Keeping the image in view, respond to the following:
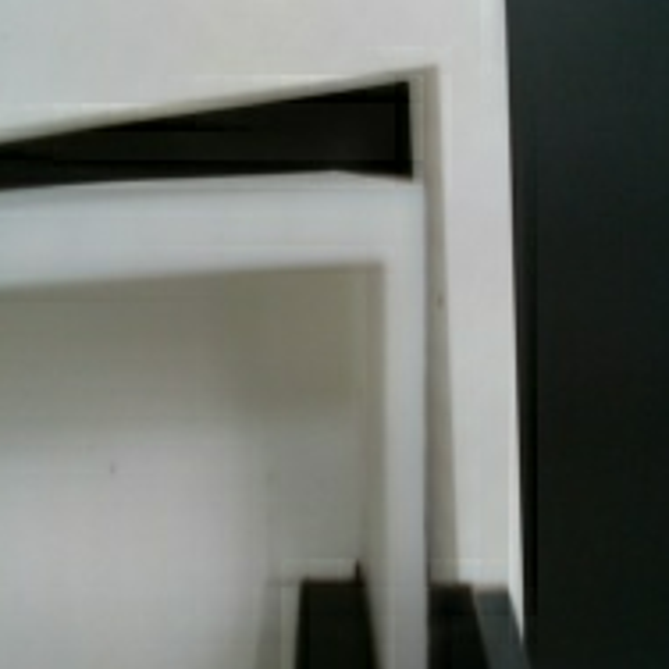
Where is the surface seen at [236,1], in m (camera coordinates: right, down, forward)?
(-0.025, -0.047, 0.142)

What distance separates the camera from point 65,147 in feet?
0.543

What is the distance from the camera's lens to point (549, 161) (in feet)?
0.626

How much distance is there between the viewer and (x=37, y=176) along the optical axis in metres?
0.165

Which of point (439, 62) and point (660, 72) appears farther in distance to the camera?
point (660, 72)

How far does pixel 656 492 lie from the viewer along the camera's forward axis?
209 millimetres

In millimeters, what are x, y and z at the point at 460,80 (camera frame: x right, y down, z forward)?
(35, -39, 154)

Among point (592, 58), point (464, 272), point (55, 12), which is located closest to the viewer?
point (55, 12)

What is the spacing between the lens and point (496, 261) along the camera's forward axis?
0.159m

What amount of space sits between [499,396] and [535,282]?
0.144 feet

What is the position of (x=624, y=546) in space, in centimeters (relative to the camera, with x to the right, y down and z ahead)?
(10.8, 4.4, 20.8)

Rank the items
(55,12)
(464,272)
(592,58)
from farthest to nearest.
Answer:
(592,58)
(464,272)
(55,12)

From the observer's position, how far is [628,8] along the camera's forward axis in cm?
19.0

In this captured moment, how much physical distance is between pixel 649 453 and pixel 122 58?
0.192m

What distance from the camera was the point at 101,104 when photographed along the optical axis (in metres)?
0.140

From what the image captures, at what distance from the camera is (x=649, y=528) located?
0.209 meters

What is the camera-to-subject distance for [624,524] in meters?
0.208

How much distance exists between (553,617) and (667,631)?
4.8cm

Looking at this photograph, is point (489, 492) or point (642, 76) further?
point (642, 76)

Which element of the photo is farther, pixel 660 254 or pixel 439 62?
pixel 660 254

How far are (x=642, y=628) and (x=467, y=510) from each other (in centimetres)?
10.0

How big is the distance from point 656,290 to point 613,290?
17mm

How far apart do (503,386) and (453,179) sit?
3.7 centimetres
